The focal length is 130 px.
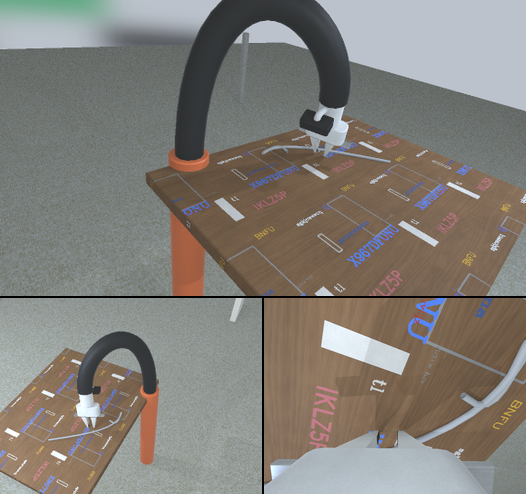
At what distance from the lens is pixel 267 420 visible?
13.1 cm

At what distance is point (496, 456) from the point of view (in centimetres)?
120.6

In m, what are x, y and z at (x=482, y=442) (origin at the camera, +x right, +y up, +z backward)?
(0.111, -0.059, -0.165)

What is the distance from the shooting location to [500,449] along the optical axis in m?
1.161

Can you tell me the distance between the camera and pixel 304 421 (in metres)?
0.134

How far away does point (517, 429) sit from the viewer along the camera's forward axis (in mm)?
1066

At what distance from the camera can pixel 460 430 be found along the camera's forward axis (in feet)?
0.505

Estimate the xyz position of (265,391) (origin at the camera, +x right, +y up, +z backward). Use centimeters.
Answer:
(-11.7, 0.4, -11.8)

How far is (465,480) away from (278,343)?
0.147 metres

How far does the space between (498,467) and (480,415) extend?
160.3 centimetres

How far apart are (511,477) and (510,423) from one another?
183.0 cm

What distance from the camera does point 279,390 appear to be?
0.118 meters

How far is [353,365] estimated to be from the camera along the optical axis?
11.2cm

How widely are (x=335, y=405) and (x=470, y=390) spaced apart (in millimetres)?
135

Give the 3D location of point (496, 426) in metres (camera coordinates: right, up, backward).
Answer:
(0.120, -0.036, -0.154)

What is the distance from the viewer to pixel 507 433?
161mm

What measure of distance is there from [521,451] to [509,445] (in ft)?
0.607
